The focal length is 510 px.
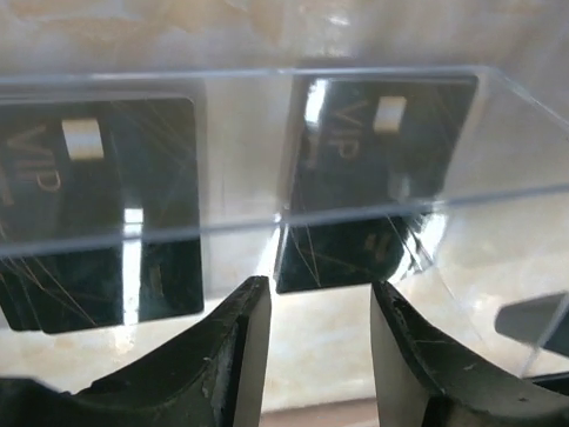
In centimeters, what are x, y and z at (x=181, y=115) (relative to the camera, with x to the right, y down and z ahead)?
(-2.8, -2.7, 14.3)

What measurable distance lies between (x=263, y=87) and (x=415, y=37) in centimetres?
4.6

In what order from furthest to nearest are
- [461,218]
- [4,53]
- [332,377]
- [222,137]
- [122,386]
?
1. [332,377]
2. [461,218]
3. [222,137]
4. [4,53]
5. [122,386]

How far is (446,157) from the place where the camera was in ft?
0.579

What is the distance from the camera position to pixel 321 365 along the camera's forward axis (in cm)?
24.4

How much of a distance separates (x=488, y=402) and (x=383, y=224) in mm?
129

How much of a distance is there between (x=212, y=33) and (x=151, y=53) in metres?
0.016

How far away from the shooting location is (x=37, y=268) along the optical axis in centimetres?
16.5

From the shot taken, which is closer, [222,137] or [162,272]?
[222,137]

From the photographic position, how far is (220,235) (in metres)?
0.175

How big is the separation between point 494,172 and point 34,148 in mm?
153

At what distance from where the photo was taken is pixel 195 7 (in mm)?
126

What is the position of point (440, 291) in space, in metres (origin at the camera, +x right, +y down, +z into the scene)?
(0.072, 0.036, 0.229)

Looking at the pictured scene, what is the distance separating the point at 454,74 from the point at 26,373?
0.615ft

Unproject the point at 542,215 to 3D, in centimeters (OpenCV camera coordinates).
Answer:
(11.2, 0.1, 21.2)

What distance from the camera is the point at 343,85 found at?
149 millimetres

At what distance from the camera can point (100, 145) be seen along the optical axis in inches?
5.64

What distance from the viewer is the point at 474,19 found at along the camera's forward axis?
0.145 m

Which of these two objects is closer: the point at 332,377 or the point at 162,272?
the point at 162,272

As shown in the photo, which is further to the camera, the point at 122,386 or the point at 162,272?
the point at 162,272

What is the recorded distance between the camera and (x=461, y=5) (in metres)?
0.141

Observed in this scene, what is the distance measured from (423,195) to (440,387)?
0.405 feet

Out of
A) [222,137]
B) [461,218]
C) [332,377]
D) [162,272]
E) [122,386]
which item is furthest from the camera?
[332,377]
